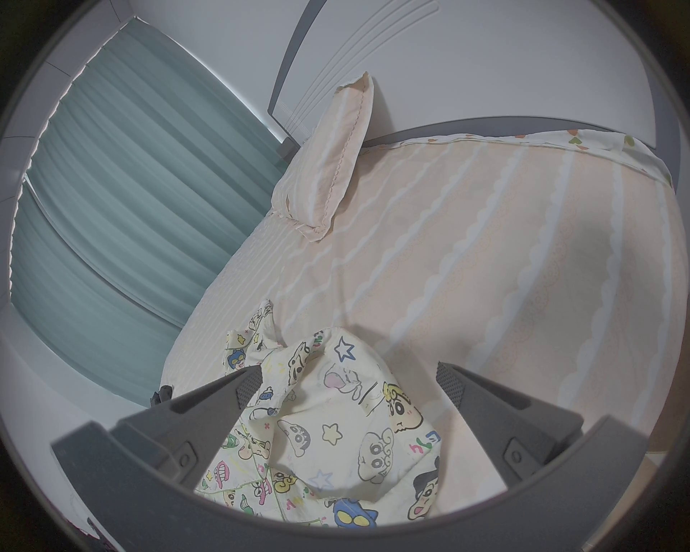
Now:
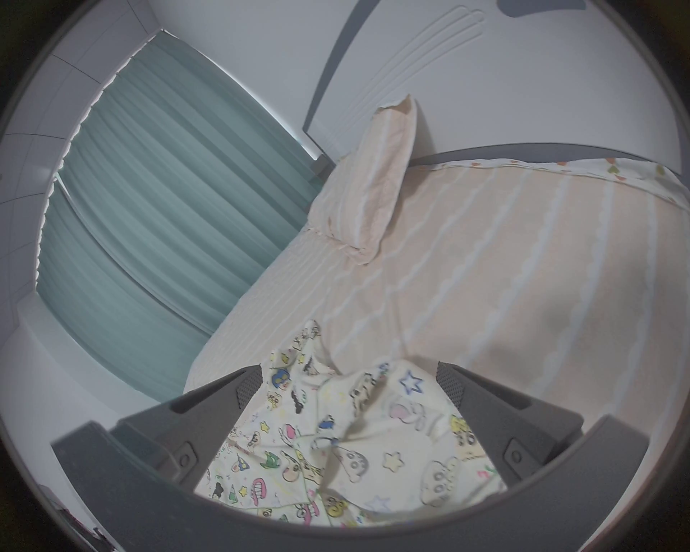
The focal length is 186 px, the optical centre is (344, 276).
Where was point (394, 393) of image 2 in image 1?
[329, 361]
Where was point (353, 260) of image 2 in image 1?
[307, 238]
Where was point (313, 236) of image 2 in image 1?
[276, 219]
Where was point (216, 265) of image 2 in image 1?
[182, 256]
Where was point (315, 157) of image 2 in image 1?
[281, 140]
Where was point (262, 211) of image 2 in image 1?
[228, 197]
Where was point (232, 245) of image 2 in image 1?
[198, 234]
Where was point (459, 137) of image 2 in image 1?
[415, 115]
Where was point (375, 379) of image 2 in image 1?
[308, 347]
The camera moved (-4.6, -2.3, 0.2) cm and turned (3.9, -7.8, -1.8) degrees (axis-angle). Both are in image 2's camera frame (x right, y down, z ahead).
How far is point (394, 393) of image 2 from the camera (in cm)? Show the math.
In image 1: (329, 361)
Lens distortion: too large to triangulate
Depth ≈ 16.9 cm
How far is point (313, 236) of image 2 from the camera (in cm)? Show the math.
In image 1: (276, 219)
Lens distortion: small
Corrected for the turn = (276, 219) rotated by (-3.9, 7.8, 1.8) degrees = (306, 233)
Parallax in x = 306 − 313 = -7 px, too small to triangulate
Depth ≈ 81.3 cm
